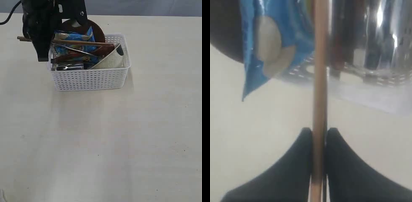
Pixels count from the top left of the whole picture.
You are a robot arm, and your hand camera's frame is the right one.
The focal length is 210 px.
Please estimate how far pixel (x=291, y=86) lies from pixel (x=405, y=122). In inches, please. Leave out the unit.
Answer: 6.3
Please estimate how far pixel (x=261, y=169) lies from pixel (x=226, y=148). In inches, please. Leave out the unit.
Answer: 3.6
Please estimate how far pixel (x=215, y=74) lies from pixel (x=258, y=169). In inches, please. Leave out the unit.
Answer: 8.2
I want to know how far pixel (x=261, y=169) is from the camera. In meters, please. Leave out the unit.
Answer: 0.438
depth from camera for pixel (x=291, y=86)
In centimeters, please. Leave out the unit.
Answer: 30.4
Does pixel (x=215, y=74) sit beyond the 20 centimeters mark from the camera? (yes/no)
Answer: yes
